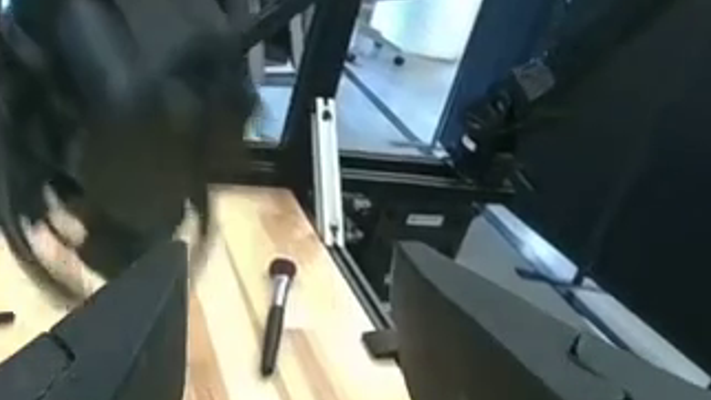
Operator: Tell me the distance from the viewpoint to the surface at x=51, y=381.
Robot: 6 centimetres
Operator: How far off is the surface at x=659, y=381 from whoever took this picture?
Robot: 7 centimetres
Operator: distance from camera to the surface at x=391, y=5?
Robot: 402 centimetres
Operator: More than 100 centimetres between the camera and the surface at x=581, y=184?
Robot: yes
